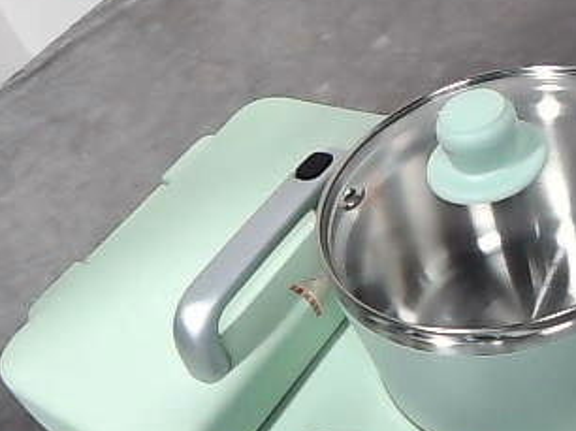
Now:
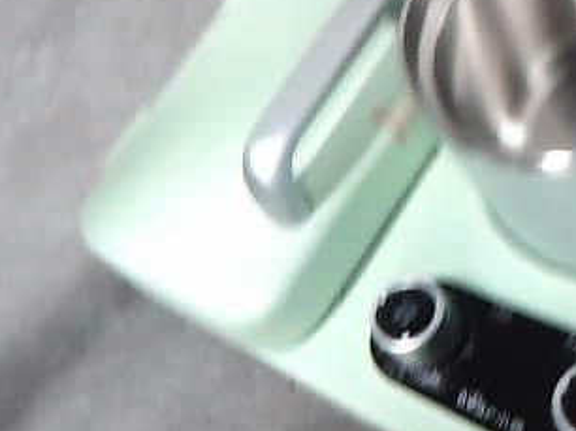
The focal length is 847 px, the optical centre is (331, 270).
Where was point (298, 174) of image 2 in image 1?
[222, 334]
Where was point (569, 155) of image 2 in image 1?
[451, 337]
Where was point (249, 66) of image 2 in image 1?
[181, 236]
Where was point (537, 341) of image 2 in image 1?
out of view
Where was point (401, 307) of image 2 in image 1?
out of view
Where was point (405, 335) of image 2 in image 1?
out of view
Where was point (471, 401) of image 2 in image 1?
out of view
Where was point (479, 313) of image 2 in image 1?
out of view
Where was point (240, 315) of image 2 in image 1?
out of view
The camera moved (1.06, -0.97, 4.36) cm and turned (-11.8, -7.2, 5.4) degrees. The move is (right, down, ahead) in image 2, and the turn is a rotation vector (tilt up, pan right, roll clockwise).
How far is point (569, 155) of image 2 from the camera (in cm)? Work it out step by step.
Match in image 1: (451, 337)
Lens distortion: small
Without the rotation = (451, 337) rotated by (11.8, 7.2, -5.4) degrees = (561, 144)
Disparity in y = 144 - 155 = -11 px
Pixels from centre = 144 - 270 = -126 px
Depth = (focal length * move down - pixels from centre * move ahead) / disparity = (847 * (-0.97) - (-126) * 4.36) / (-11) = (-821.59 - (-549.36)) / (-11) = -272.23 / (-11) = 24.7 cm
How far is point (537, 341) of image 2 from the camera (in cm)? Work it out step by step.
Match in image 1: out of view, so can't triangulate
Depth by eye ≈ 32.2 cm
